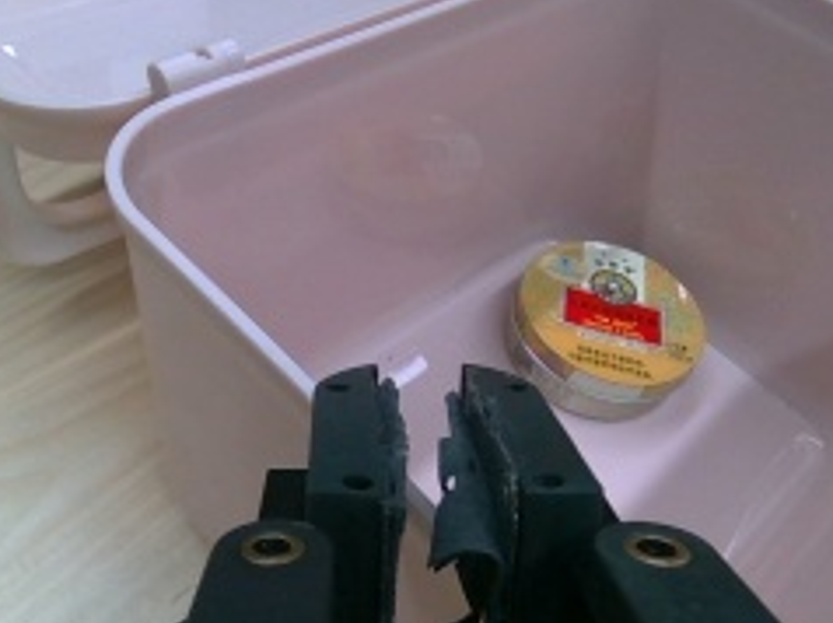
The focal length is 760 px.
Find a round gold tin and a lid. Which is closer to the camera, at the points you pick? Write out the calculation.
Round gold tin: at (607, 341), depth: about 26.9 cm
Lid: at (54, 40), depth: about 24.0 cm
Comparison: 24.0 < 26.9
Closer: lid
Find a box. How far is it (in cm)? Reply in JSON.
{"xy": [684, 117], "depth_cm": 26.6}
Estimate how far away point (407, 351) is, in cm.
28.4
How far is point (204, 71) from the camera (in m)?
0.158
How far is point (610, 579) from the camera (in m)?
0.069
